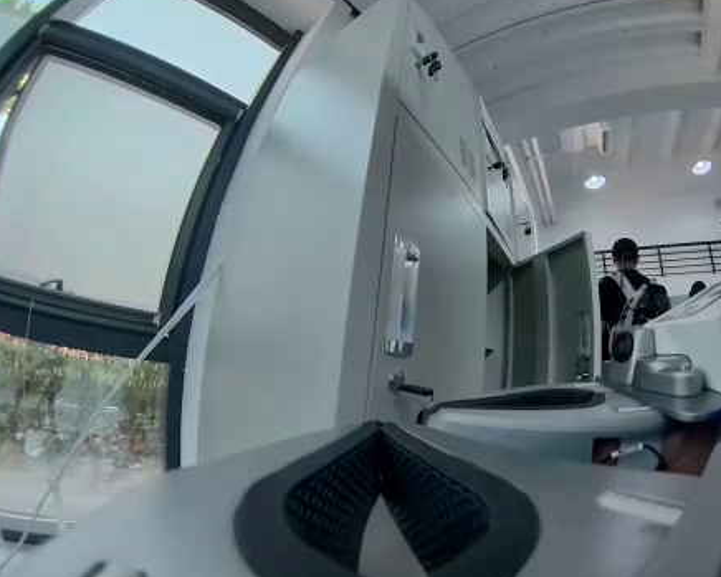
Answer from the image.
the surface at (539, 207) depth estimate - 5490 mm
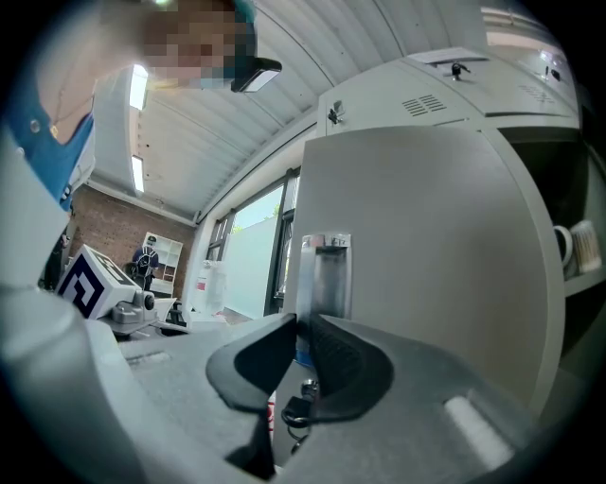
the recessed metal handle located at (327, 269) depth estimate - 114 mm
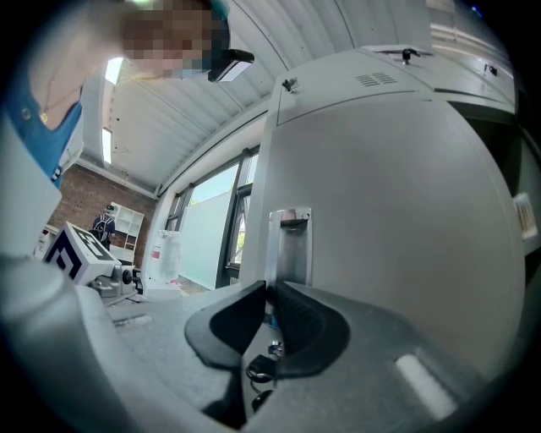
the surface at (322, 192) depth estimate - 125 mm
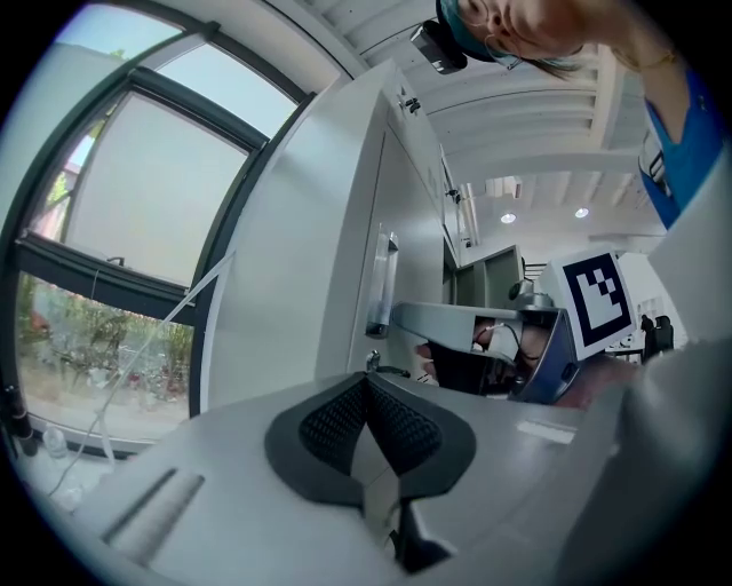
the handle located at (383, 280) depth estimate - 167 mm
